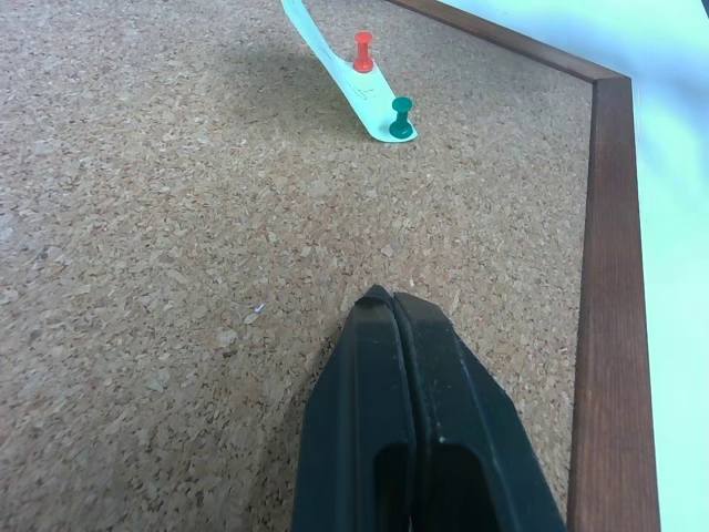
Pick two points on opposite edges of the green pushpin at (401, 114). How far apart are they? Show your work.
Actual size ≈ 1.3 cm
Edges: (401, 96), (401, 139)
Size in pixels = 139 - 96 = 43 px
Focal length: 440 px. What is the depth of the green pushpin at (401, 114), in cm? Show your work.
Distance from the camera = focal length * actual size / size in pixels = 440 * 1.3 / 43 = 13.3 cm
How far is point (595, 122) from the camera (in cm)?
18.3
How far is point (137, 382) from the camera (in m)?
0.084
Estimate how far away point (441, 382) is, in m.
0.066
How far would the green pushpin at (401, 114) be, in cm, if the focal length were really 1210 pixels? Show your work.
Distance from the camera = focal length * actual size / size in pixels = 1210 * 1.3 / 43 = 36.6 cm
